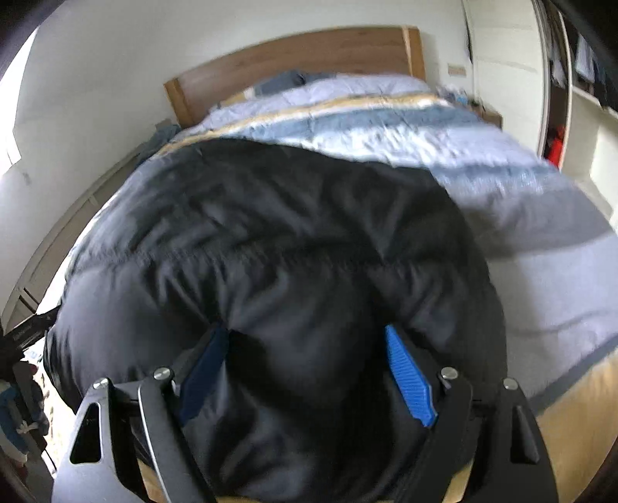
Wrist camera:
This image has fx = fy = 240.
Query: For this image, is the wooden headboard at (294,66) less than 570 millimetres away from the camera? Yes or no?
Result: No.
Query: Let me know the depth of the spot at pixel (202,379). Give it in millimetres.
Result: 75 millimetres or so.
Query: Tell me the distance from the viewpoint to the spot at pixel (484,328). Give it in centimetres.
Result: Its depth is about 10.3 centimetres.
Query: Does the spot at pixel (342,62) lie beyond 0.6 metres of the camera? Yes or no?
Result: Yes.
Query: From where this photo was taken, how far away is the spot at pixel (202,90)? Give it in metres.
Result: 1.267 metres or so.
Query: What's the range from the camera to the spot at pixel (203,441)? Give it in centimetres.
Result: I'd estimate 7.9 centimetres.
